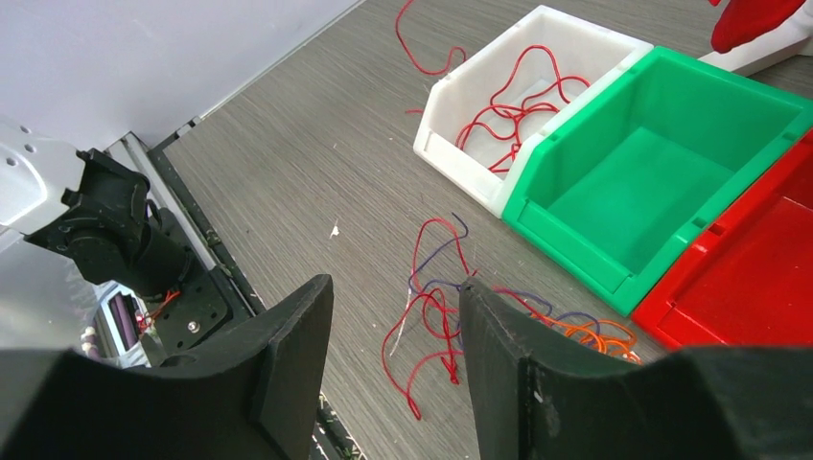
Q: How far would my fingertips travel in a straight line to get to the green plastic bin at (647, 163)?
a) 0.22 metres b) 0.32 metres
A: b) 0.32 metres
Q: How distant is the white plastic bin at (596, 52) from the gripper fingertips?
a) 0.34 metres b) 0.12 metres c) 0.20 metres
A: a) 0.34 metres
